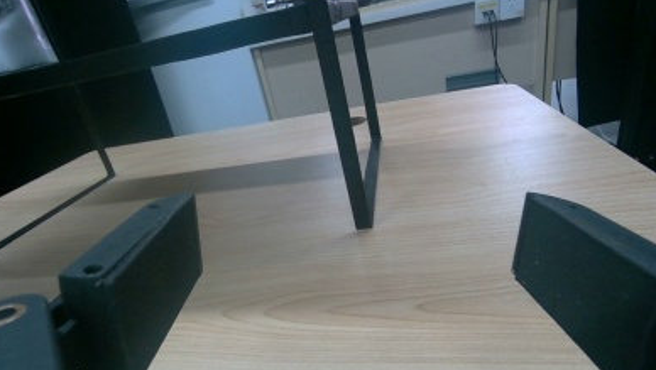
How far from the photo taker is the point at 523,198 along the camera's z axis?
0.259 m

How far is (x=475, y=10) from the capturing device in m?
1.440

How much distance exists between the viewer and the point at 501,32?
147.4cm

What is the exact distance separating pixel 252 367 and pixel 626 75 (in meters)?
1.508

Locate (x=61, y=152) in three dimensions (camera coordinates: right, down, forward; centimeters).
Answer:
(-116.1, -14.0, 157.8)

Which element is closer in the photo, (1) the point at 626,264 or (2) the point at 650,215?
(1) the point at 626,264

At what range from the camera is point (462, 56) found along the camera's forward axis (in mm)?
1540

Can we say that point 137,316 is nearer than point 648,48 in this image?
Yes

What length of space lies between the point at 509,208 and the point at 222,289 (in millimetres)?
198

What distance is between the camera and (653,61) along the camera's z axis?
109.4 centimetres

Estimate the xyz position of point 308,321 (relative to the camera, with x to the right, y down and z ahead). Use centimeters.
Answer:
(-1.0, 7.2, 19.3)

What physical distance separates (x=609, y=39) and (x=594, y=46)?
0.141ft

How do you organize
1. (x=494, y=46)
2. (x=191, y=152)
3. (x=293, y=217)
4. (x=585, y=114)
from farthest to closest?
(x=494, y=46), (x=585, y=114), (x=191, y=152), (x=293, y=217)

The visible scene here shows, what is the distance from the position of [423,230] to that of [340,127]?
0.292 feet

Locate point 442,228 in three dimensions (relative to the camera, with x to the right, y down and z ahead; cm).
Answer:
(7.6, 2.9, 24.5)

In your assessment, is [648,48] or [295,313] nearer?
[295,313]

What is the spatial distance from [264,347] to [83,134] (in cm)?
173.8

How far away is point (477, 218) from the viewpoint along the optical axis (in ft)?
0.812

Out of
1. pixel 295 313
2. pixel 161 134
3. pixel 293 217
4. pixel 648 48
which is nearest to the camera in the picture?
pixel 295 313

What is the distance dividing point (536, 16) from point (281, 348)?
5.501ft

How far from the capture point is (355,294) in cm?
20.4

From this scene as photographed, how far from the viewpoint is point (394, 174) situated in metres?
0.338

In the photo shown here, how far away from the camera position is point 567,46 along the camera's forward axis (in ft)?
4.781
